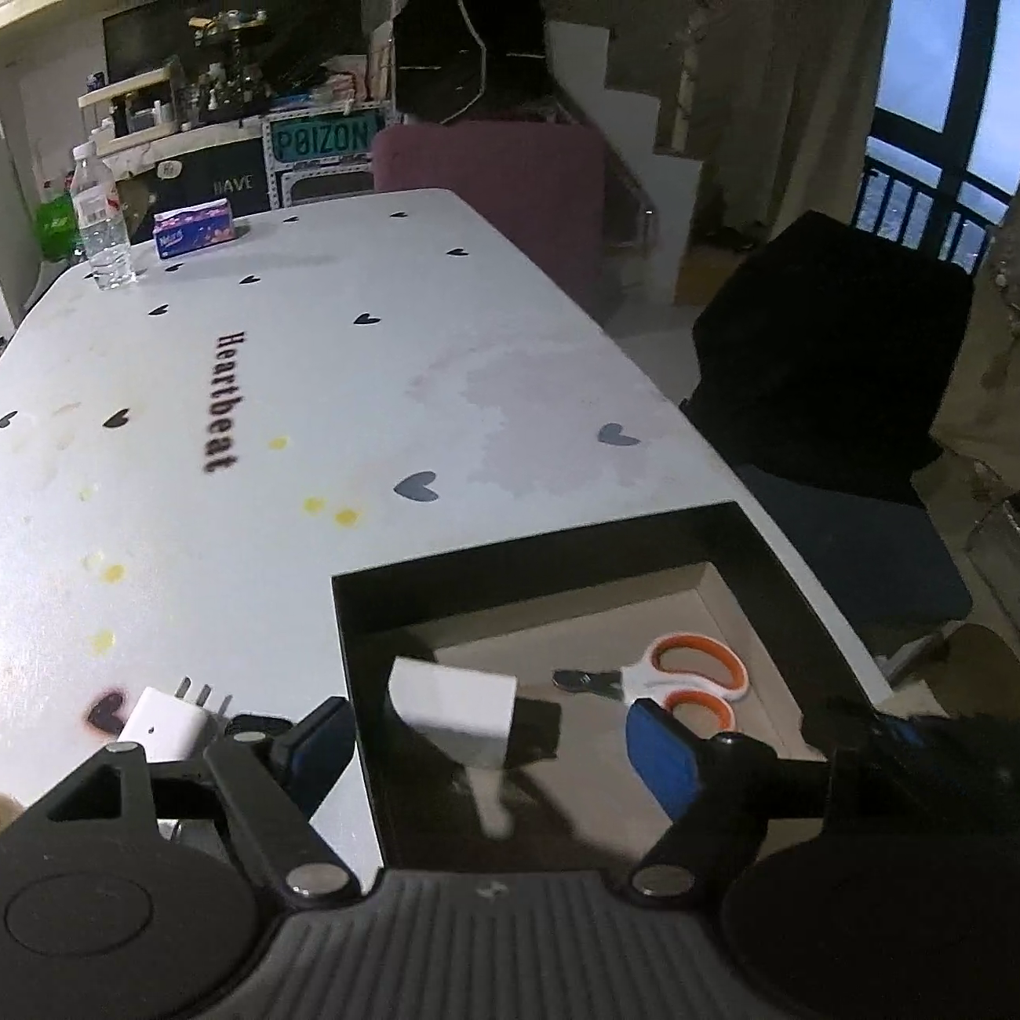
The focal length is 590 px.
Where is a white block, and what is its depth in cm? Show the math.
Position in the image: (463, 710)
Opposite edges: (390, 703), (511, 724)
Size in the image = sqrt((511 - 390)^2 + (724 - 703)^2) = 123 px
Real size: about 4.7 cm
Depth = focal length * real size / size in the image = 590 * 4.7 / 123 = 22.5 cm
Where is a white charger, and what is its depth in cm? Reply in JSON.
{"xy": [171, 727], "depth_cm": 22.5}
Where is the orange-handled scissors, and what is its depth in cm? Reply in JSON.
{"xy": [646, 678], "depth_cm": 27.2}
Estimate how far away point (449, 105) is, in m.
1.344
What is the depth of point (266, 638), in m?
0.291
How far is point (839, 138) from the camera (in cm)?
160.6
